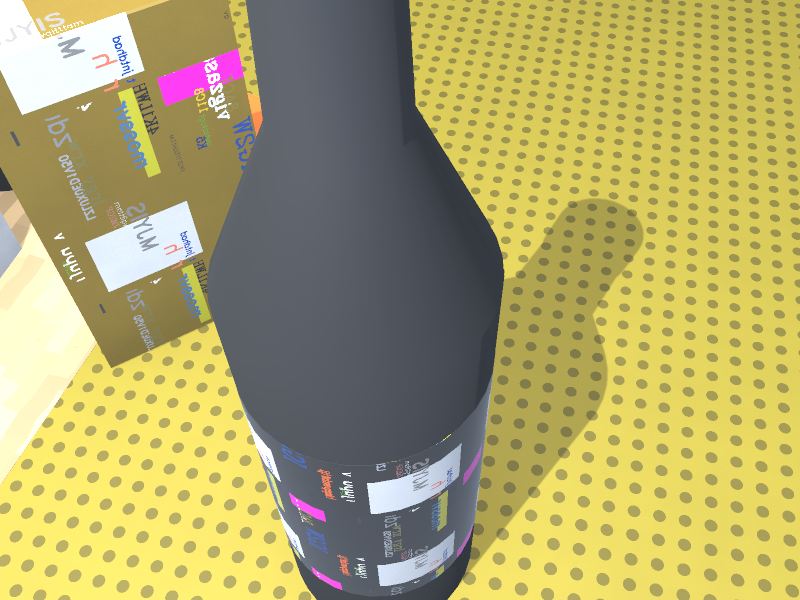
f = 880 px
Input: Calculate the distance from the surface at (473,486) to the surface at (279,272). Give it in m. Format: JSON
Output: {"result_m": 0.132}
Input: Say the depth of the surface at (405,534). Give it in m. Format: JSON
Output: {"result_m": 0.276}
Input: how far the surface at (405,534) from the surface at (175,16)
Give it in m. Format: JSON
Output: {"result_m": 0.194}
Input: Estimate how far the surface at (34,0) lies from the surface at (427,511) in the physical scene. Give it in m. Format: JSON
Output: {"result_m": 0.218}
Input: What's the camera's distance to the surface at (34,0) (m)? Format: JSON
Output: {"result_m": 0.303}
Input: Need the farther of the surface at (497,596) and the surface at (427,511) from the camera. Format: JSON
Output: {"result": "surface at (497,596)"}
